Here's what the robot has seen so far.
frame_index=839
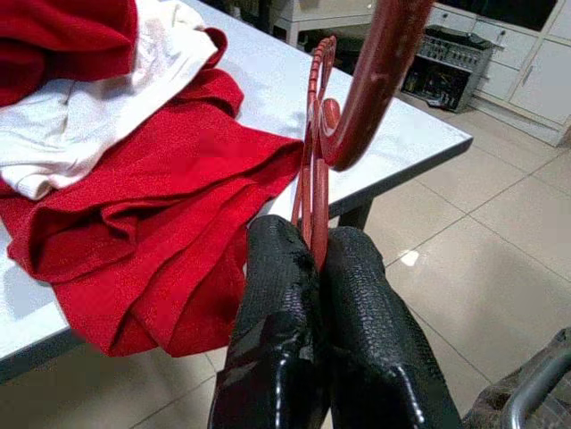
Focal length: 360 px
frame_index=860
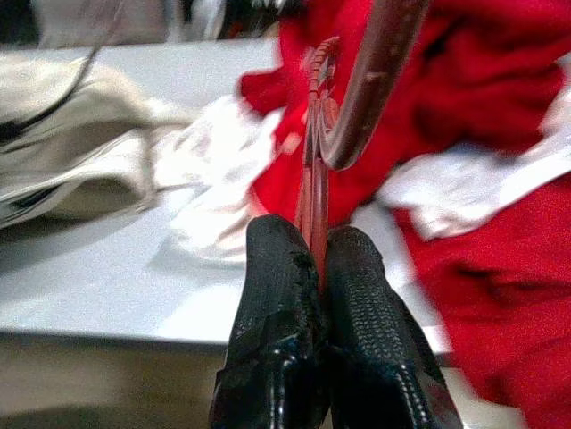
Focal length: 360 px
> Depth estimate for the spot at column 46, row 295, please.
about 10.1 inches
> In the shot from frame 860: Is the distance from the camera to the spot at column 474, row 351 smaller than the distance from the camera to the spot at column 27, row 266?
yes
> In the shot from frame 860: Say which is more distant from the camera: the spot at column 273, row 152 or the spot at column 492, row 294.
the spot at column 273, row 152
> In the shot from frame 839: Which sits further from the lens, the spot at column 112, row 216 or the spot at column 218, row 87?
the spot at column 218, row 87
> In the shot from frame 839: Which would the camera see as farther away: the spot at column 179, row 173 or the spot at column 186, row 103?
the spot at column 186, row 103
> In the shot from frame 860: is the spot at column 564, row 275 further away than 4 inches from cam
yes
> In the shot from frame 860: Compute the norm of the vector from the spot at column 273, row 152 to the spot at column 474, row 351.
about 7.0 inches
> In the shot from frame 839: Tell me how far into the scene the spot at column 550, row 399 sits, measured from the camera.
about 17.6 inches
